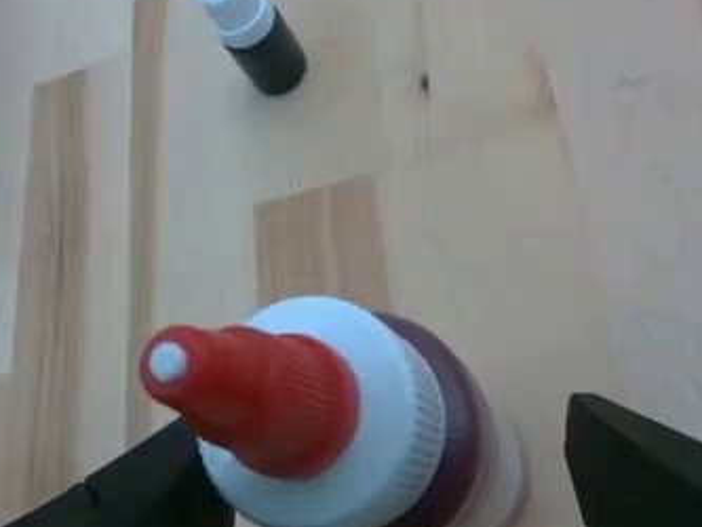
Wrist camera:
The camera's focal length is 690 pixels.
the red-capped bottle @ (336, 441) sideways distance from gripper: Left 0.4 inches.
